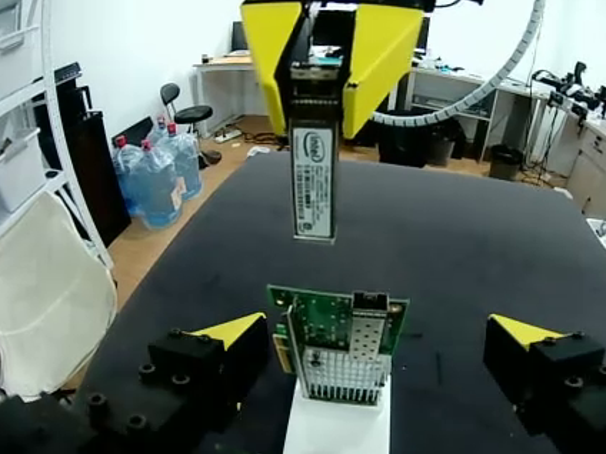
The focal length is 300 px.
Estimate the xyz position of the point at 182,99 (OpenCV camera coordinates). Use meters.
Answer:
(-1.130, -1.082, 2.357)

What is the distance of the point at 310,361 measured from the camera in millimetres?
165

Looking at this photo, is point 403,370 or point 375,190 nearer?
point 403,370

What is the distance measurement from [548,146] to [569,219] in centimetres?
202.2

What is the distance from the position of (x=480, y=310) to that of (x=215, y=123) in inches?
118.95

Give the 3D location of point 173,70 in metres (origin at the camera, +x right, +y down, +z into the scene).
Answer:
(-1.165, -1.250, 2.124)

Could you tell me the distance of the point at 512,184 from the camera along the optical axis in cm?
49.6

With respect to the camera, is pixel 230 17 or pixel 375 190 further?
pixel 230 17

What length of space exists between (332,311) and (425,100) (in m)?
2.63

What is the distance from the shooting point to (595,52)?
1.38 metres

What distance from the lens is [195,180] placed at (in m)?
1.88

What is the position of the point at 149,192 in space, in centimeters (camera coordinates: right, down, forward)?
(-90.7, -18.2, 158.2)

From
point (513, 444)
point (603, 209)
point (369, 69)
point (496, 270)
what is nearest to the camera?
point (369, 69)

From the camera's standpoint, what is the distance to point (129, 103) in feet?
5.99

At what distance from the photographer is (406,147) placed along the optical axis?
2.13m

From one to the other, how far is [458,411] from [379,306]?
6.83 inches

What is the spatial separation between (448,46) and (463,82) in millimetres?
372

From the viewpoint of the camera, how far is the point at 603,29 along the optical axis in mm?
1192

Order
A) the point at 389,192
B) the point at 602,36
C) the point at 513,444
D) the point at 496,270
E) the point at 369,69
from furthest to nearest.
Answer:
the point at 602,36 → the point at 389,192 → the point at 496,270 → the point at 513,444 → the point at 369,69

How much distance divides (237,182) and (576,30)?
3.12m

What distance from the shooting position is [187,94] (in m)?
2.40

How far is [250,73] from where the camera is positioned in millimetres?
2939

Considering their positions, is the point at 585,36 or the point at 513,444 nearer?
the point at 513,444
